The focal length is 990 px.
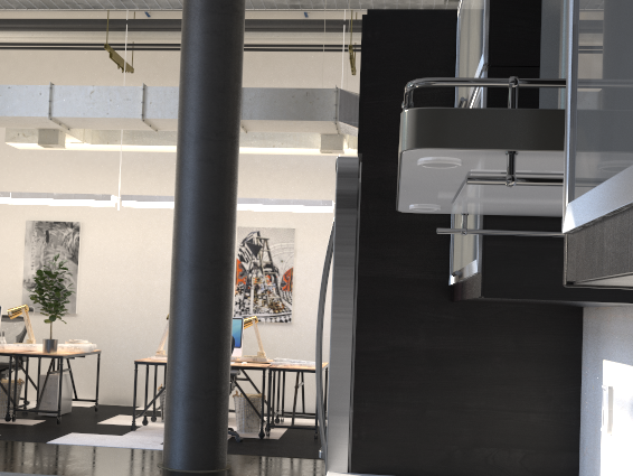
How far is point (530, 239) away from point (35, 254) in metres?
11.6

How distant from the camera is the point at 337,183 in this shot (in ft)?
9.21

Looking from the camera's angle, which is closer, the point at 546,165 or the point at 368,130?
the point at 546,165

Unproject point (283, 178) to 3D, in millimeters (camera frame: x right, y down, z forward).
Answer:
(-420, -748, 12557)

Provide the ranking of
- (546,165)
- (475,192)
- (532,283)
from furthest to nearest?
(532,283), (475,192), (546,165)

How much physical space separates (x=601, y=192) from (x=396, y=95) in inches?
81.3

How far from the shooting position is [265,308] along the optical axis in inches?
488

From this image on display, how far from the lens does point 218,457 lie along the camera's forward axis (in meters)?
7.97

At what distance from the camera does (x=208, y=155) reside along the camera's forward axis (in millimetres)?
8041

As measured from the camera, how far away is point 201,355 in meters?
7.93

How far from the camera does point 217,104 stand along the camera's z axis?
8.08 meters

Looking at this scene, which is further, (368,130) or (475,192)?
(368,130)

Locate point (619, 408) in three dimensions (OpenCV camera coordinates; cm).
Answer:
(68, 38, 227)

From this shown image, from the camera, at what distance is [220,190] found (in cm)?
806

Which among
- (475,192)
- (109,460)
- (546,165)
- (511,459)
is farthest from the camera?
(109,460)

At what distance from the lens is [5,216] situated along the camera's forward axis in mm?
12793

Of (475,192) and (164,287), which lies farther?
(164,287)

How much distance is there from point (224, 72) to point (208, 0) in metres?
0.60

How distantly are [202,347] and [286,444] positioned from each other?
2162 mm

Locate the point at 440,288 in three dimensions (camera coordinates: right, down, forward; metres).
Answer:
(0.34, 0.14, 2.76)

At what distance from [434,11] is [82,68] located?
10718mm

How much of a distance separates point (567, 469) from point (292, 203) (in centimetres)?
826

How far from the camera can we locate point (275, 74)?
499 inches
